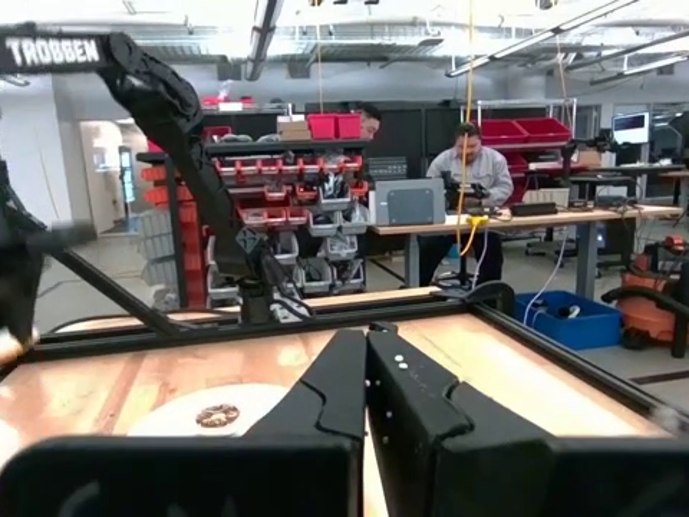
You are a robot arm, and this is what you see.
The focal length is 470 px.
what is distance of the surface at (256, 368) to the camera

61.0 centimetres

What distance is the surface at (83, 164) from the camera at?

431.1 centimetres

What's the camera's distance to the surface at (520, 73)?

503.4 centimetres

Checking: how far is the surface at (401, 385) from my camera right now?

7.4 centimetres

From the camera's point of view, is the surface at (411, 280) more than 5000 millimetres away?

no

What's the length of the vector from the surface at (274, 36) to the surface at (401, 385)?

502.6 centimetres

